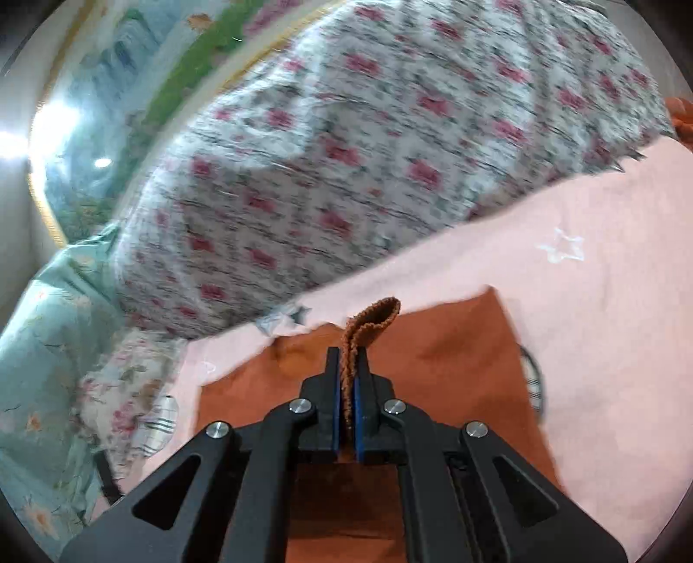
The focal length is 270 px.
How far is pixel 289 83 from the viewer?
0.925ft

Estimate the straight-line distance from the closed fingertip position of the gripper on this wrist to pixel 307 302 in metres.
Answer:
0.28

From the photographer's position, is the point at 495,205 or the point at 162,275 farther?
the point at 162,275

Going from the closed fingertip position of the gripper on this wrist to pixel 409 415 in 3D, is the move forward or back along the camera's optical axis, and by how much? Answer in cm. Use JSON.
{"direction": "back", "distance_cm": 5.5}

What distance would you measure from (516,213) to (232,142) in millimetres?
398

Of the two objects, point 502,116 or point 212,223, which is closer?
point 502,116

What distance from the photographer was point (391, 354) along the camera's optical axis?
256 mm

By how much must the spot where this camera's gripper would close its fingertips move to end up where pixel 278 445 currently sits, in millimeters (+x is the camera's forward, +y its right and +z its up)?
(-68, -18, -5)

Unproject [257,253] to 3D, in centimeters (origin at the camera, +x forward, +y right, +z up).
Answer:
(40.1, -13.4, 5.5)

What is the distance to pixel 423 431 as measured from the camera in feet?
0.22

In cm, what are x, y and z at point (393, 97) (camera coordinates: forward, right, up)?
(27.1, 6.4, 24.2)

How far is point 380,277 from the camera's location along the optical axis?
1.174ft

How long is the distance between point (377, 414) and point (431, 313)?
0.20m

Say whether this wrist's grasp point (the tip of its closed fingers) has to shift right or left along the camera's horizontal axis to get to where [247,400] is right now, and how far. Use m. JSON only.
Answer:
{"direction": "left", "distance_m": 0.133}

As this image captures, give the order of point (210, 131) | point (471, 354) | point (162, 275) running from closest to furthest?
point (471, 354) → point (210, 131) → point (162, 275)

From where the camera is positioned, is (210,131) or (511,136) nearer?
(511,136)

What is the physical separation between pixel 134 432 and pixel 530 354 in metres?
0.76

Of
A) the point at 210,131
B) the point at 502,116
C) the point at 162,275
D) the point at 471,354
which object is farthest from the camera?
the point at 162,275

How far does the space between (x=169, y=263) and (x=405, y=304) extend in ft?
1.40

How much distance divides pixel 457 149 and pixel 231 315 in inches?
18.84

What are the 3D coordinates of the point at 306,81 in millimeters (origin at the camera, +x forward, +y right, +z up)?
(275, -49, 276)

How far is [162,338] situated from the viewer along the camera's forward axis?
563 mm

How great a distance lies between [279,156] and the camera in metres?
0.31

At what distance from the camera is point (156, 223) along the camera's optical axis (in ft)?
1.29

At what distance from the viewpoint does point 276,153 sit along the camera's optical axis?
0.31m

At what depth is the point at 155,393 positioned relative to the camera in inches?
19.06

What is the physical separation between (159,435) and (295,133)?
61.2cm
